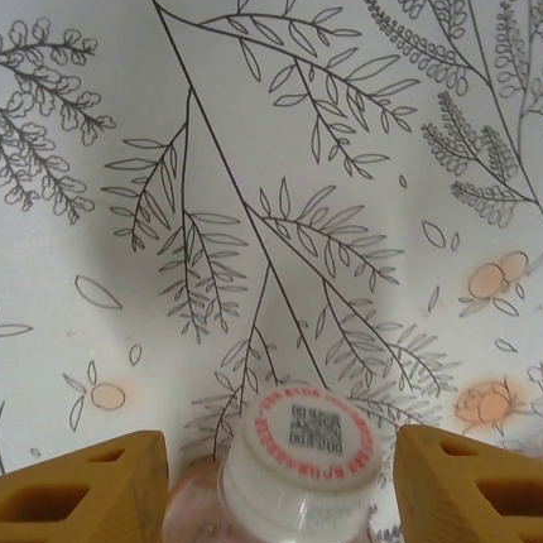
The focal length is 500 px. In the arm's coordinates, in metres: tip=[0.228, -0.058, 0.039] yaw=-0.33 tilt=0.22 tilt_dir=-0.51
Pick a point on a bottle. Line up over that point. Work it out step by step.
Bottle: pixel (283, 503)
Going straight down, the gripper lands at: (281, 451)
Offset right in the picture ≈ -0.002 m
Offset up in the picture ≈ -0.001 m
Picture right, in the arm's axes = (cos(yaw), sin(yaw)) = (cos(-0.33), sin(-0.33)) = (0.946, -0.324)
Picture up, in the arm's axes = (-sin(yaw), cos(yaw)) = (0.324, 0.946)
Move = offset right × picture right + offset up × picture up = -0.002 × (0.946, -0.324) + (-0.001) × (0.324, 0.946) = (-0.002, 0.000) m
New position = tip + move = (0.228, -0.058) + (-0.002, 0.000) = (0.226, -0.058) m
Distance to move = √((-0.002)² + 0.000²) = 0.002 m
Lined up before moving (within 0.02 m)? 0.002 < 0.02, so yes
